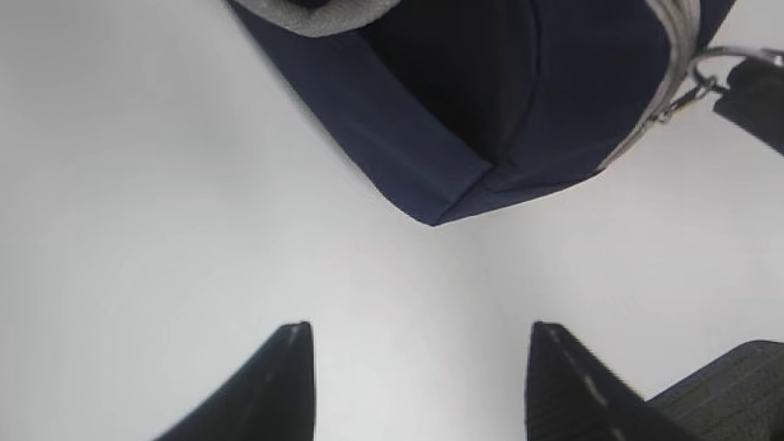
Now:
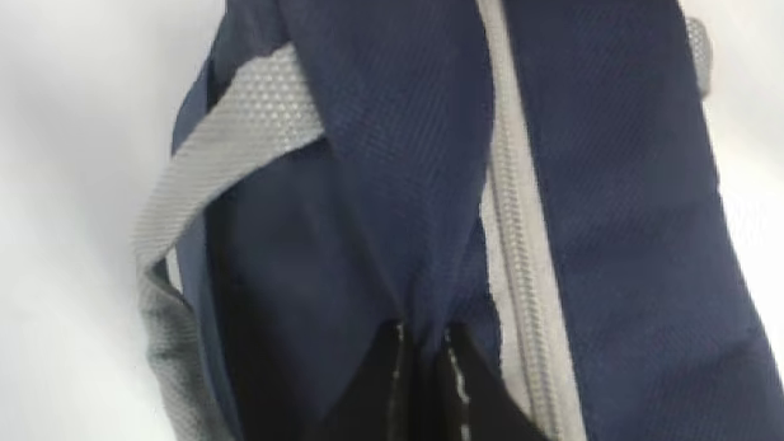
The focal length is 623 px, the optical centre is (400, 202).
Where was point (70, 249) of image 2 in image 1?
out of view
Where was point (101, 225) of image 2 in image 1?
out of view
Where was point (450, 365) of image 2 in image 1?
on the gripper
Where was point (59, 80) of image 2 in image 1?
out of view
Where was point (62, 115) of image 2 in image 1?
out of view
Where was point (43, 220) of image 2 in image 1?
out of view
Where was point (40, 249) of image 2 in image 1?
out of view
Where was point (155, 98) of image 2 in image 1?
out of view
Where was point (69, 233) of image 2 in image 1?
out of view
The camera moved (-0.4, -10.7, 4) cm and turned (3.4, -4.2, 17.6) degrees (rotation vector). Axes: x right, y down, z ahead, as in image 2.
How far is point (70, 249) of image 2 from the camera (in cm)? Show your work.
Match in image 1: out of view, so can't triangulate
Depth ~ 31.8 cm
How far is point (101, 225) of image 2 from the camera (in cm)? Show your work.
Match in image 1: out of view, so can't triangulate
Depth ~ 32.1 cm
